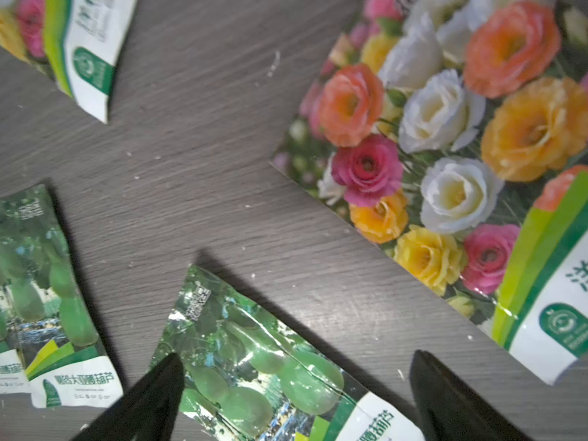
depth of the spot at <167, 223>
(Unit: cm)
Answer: 16.5
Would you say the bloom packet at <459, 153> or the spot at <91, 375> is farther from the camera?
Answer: spot at <91, 375>
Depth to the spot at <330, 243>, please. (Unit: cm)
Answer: 13.6
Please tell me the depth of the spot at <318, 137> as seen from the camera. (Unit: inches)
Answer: 4.9
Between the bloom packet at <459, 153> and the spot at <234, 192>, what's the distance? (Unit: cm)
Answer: 11.6
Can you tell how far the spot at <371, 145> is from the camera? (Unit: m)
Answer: 0.119
